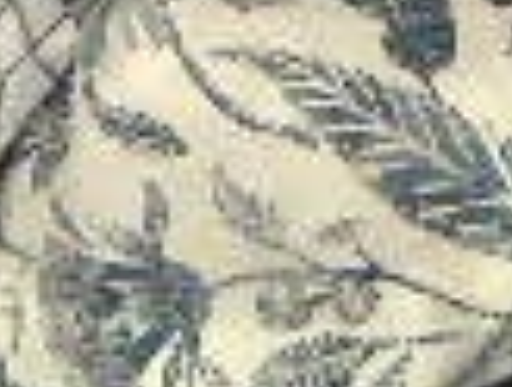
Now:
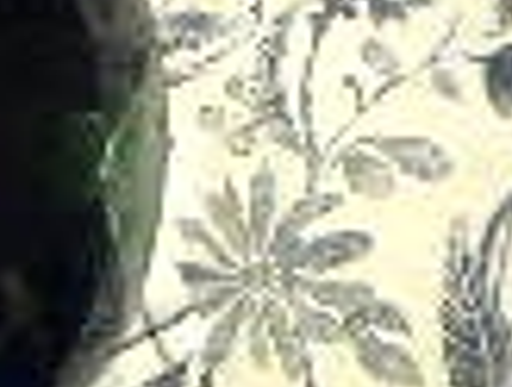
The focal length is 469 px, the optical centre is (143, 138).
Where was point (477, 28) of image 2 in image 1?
out of view
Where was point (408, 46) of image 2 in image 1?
out of view
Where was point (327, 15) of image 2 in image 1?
out of view
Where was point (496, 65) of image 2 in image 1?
out of view
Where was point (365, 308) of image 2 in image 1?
out of view
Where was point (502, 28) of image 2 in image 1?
out of view
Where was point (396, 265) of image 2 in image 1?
out of view
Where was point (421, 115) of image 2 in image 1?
out of view
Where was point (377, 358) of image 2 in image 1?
out of view
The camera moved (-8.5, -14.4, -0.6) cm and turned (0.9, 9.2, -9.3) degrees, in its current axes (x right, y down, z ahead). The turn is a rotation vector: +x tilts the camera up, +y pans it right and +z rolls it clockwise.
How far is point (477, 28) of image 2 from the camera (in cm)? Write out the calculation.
Same point in image 1: out of view, so can't triangulate
Estimated depth ≈ 19.0 cm
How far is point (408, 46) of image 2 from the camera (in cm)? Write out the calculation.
Same point in image 1: out of view, so can't triangulate
Estimated depth ≈ 20.4 cm
